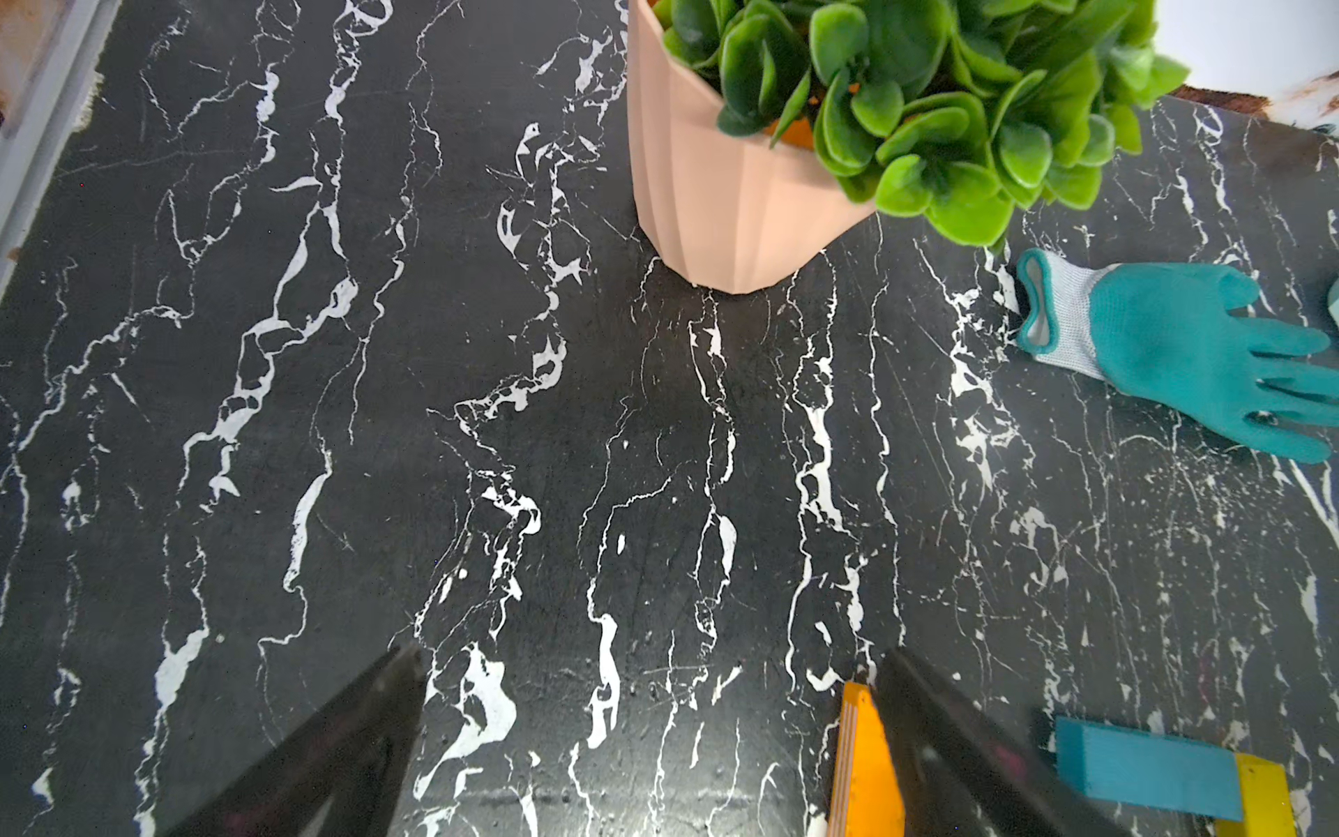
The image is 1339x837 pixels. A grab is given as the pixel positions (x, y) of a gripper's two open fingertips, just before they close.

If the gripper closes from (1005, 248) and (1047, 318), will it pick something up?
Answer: No

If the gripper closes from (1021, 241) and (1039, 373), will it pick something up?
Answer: Yes

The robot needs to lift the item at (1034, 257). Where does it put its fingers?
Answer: [[994, 296], [1064, 317]]

